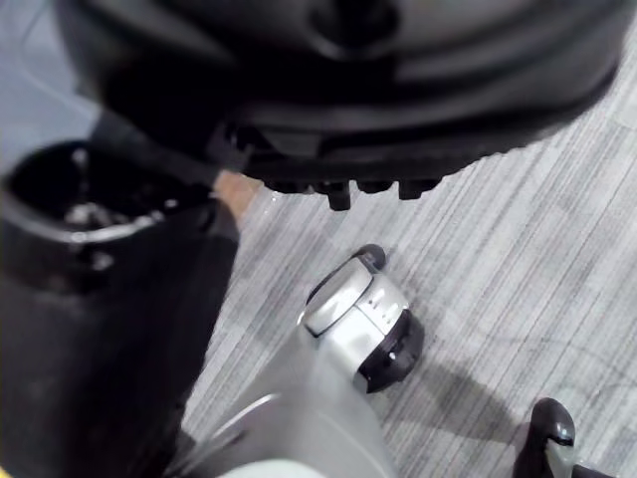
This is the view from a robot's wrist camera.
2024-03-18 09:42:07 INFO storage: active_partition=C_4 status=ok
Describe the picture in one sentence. A close, slightly blurry view past dark gripper-like parts and a black cylindrical object shows a silver and black device over a grey streaked surface.
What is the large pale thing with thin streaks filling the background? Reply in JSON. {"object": "floor"}
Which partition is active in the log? The active partition is C_4.
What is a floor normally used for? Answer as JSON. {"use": "walking and standing on"}
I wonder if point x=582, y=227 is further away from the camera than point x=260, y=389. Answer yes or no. yes
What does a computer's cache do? Stores frequently used data for quick access
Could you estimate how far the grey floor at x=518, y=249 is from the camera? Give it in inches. roughly 22.9 inches
